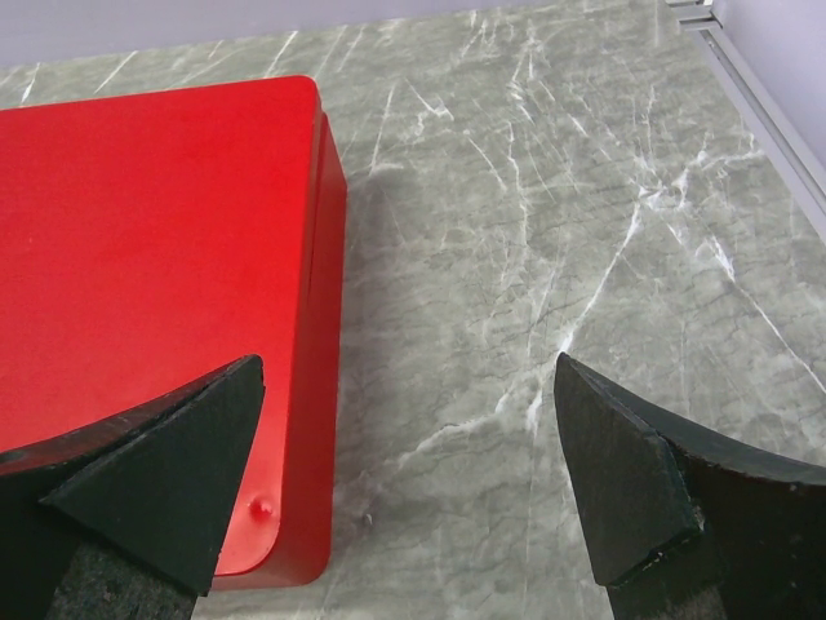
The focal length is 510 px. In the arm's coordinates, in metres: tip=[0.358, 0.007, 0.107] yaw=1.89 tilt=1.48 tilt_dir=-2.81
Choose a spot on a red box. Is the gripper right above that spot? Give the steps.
Red box: at (173, 220)
Spot straight below the gripper: (435, 471)
Gap right in the picture: about -0.114 m
Gap up in the picture: about 0.095 m
Picture right, in the arm's axes = (cos(yaw), sin(yaw)) = (cos(1.89), sin(1.89)) = (-0.314, 0.949)
Picture up, in the arm's axes = (-sin(yaw), cos(yaw)) = (-0.949, -0.314)
Move = gap right * picture right + gap up * picture up = -0.114 * (-0.314, 0.949) + 0.095 * (-0.949, -0.314) = (-0.054, -0.138) m
Target = tip + move = (0.358, 0.007) + (-0.054, -0.138) = (0.304, -0.131) m
Distance to move = sqrt((-0.054)^2 + (-0.138)^2) = 0.148 m
Lined up (within 0.02 m)? 0.148 >= 0.02, so no
